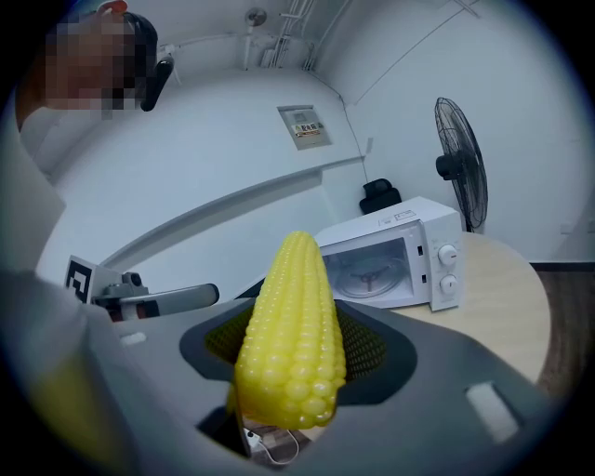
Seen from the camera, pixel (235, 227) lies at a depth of 114 cm.
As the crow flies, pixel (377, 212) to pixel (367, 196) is 103 cm.
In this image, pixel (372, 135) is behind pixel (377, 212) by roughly 80 cm.
